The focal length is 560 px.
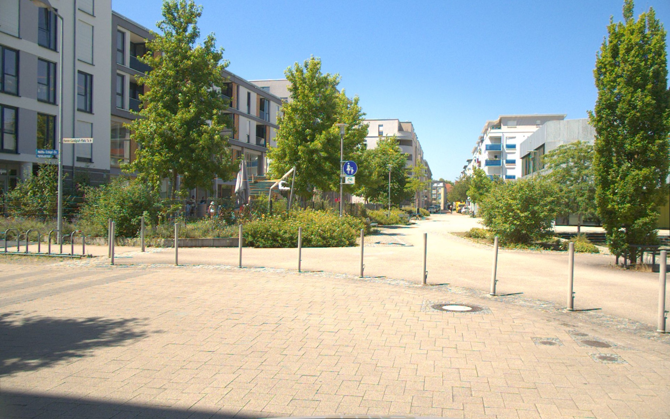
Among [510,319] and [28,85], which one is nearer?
[510,319]

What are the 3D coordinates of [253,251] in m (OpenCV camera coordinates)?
(-2.62, 1.32, 16.98)

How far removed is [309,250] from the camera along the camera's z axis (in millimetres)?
17968

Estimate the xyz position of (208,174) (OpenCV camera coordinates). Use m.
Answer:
(-5.01, -1.14, 21.32)

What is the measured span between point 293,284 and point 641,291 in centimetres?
641

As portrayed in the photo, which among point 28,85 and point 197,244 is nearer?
point 197,244

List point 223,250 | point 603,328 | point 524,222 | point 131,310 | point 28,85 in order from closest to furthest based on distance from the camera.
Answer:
point 603,328, point 131,310, point 223,250, point 524,222, point 28,85

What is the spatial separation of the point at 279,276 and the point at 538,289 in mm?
5125

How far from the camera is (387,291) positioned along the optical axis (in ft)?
32.9

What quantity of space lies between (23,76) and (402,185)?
45561 mm

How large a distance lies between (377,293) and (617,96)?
9469 mm

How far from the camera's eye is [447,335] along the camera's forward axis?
6.64 meters

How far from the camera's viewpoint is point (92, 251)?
16045 mm

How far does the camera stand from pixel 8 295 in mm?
9413

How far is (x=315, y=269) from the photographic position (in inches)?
513

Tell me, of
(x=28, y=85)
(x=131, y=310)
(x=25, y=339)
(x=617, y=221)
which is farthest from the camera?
(x=28, y=85)

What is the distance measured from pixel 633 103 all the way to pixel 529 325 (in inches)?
373

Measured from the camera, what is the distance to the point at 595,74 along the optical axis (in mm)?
15154

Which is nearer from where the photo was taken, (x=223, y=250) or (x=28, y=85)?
(x=223, y=250)

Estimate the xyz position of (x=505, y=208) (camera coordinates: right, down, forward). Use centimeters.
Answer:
(650, 10, 2222)

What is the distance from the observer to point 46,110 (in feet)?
101

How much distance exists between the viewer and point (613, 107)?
48.5 ft

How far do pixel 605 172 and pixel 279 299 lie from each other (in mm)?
9994
